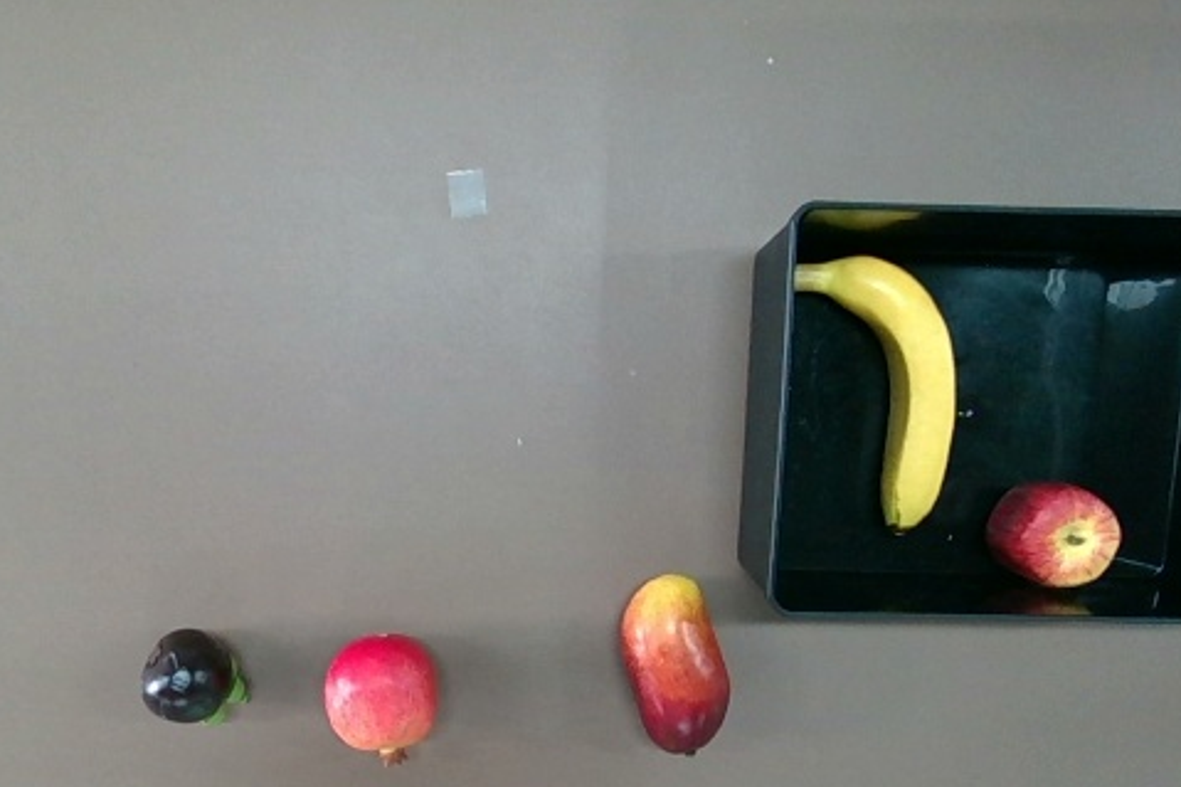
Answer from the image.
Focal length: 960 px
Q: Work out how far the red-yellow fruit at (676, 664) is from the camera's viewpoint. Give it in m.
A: It's 0.619 m away.
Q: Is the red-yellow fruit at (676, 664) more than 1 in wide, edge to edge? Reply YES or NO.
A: YES
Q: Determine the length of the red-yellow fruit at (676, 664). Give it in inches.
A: Looks like 4.5 in.
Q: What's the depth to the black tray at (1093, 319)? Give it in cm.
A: The black tray at (1093, 319) sits about 64.3 cm away.
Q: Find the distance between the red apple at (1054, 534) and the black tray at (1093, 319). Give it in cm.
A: I get 16.2 cm.
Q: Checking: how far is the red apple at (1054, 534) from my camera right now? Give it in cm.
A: Somewhere near 59.7 cm.
